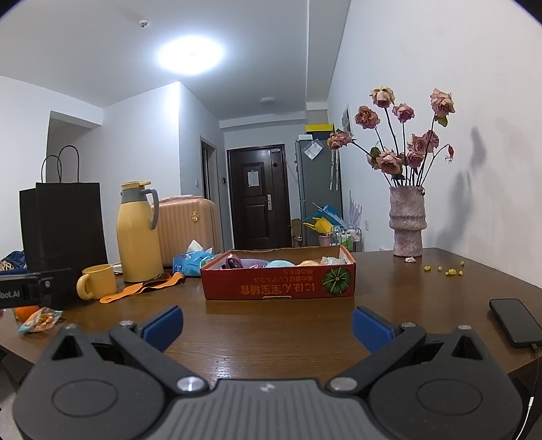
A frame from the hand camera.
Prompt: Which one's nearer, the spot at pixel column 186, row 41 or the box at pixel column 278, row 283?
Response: box at pixel column 278, row 283

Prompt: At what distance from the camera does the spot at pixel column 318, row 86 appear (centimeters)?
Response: 326.3

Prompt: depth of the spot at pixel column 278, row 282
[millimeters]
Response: 517

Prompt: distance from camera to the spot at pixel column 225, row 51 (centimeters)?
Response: 247.1

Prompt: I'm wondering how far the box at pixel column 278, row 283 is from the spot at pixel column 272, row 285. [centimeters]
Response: 1.3

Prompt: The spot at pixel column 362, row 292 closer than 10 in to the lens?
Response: No.

